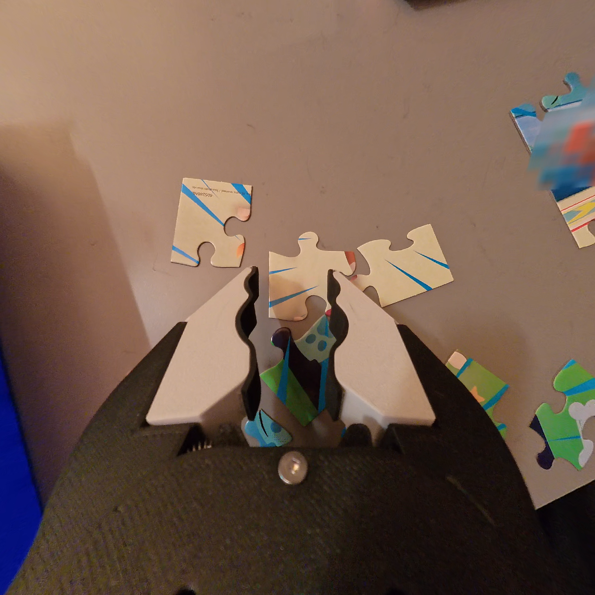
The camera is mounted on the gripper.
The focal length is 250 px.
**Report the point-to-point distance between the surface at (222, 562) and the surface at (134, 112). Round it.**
Close to 24 cm.

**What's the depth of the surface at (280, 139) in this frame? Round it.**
Close to 18 cm.

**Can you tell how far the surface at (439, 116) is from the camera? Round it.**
I'd say 19 cm.

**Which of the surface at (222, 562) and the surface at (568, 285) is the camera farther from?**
The surface at (568, 285).

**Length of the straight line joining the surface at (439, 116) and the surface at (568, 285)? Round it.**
Roughly 16 cm.

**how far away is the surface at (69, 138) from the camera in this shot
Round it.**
17 cm, roughly.

